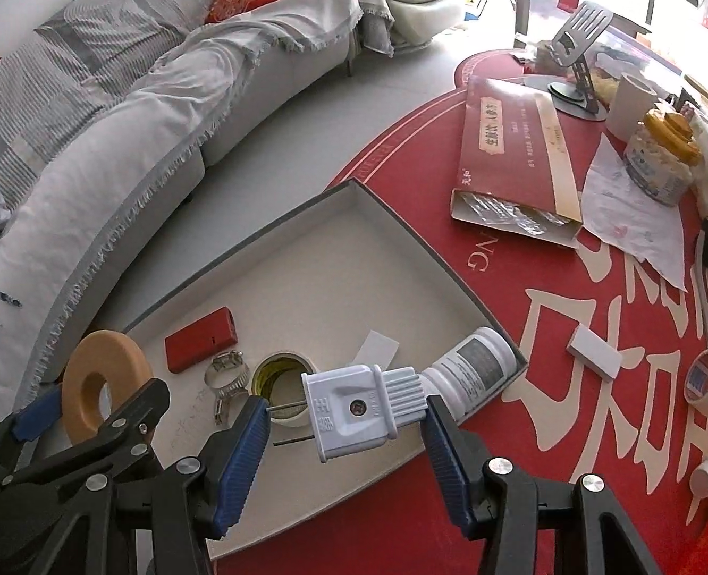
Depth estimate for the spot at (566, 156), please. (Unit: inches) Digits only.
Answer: 11
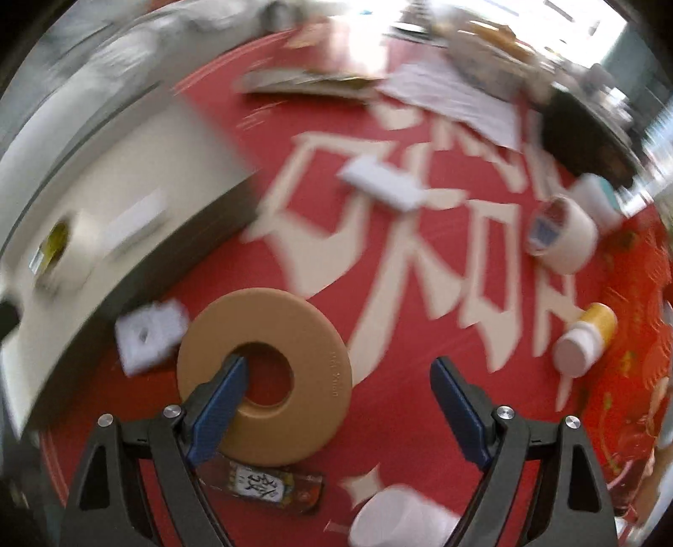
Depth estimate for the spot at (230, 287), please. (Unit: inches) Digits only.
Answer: 5
